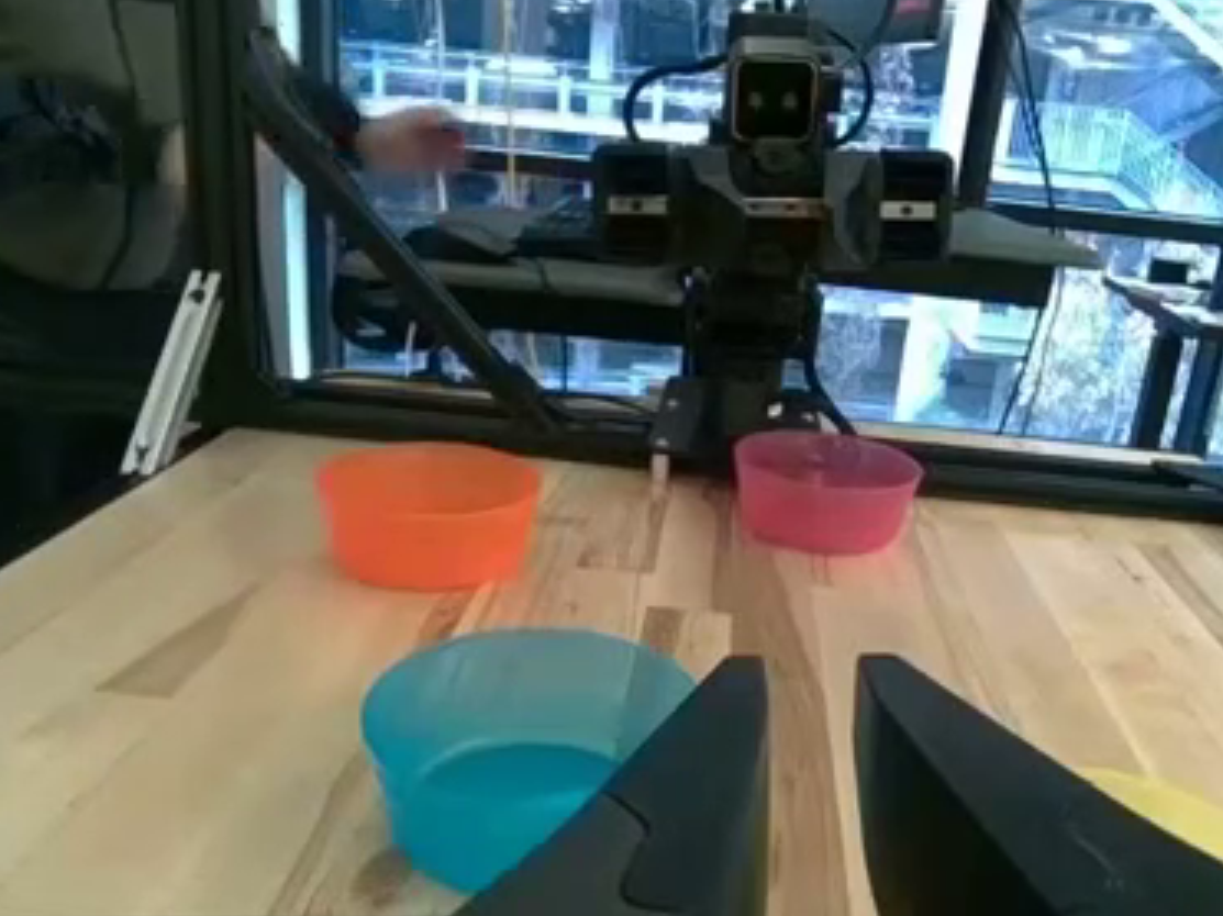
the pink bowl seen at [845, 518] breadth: 10.7 cm
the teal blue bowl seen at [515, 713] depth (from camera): 41.2 cm
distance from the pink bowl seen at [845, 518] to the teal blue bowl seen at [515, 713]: 28.9 cm
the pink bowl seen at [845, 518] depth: 64.6 cm
